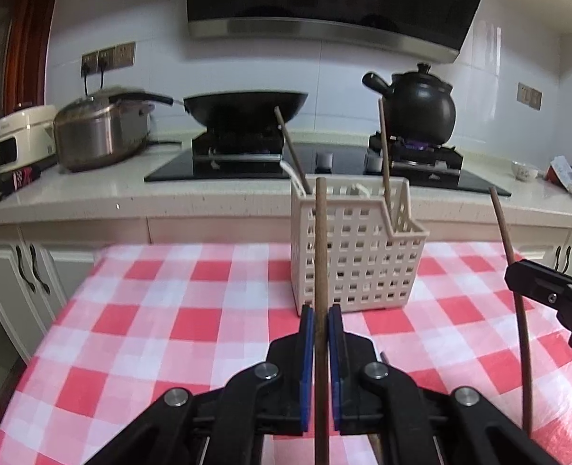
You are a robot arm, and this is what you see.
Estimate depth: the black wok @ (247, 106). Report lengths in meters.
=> From where the picture was taken, the black wok @ (247, 106) is about 0.575 m away.
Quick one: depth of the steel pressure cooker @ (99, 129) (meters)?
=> The steel pressure cooker @ (99, 129) has a depth from the camera of 0.608 m.
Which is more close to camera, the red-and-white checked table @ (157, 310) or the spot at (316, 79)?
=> Comparing the red-and-white checked table @ (157, 310) with the spot at (316, 79), the nearer to the camera is the red-and-white checked table @ (157, 310).
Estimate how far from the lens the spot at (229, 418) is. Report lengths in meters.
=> Along the camera's viewing axis, the spot at (229, 418) is 0.062 m out.
